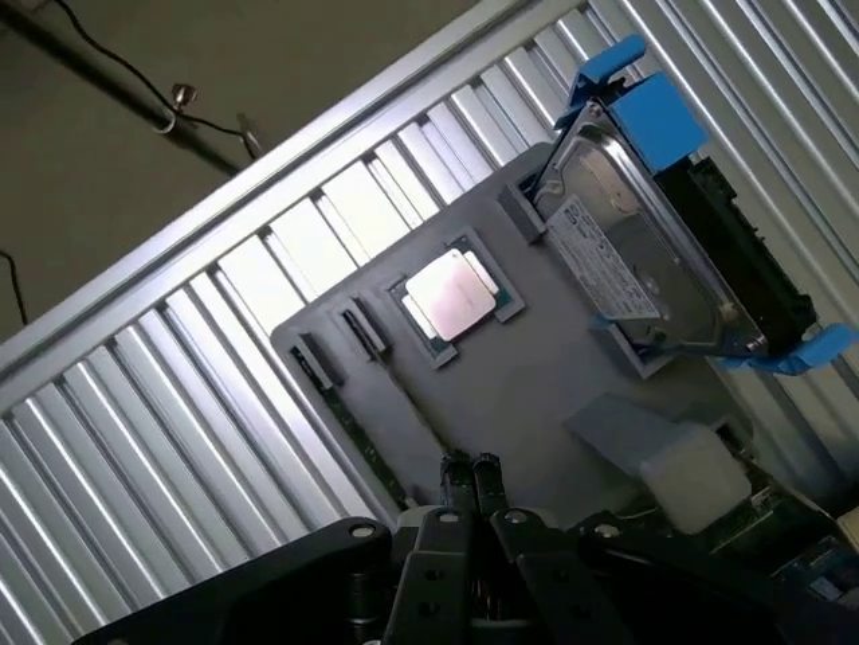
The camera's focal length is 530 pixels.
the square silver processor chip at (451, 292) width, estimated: 0.05 metres
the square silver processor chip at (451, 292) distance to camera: 0.30 metres
